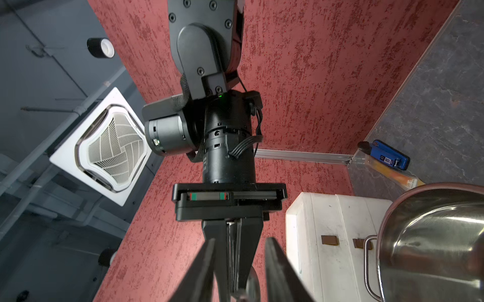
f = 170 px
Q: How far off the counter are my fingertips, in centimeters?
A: I'd estimate 39.2 centimetres.
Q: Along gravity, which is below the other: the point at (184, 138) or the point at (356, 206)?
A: The point at (356, 206) is lower.
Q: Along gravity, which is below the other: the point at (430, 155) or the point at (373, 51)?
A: The point at (430, 155) is lower.
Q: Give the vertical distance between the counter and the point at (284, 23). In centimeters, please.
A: It's 34.6 centimetres up.
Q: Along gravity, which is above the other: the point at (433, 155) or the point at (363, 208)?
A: It's the point at (363, 208).
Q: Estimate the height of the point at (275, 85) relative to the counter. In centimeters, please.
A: Its height is 35.6 centimetres.
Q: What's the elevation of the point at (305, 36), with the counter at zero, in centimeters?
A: Its height is 28.2 centimetres.
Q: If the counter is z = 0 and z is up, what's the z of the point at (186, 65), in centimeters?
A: Its height is 45.3 centimetres.
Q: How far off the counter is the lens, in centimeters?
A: It's 38.3 centimetres up.
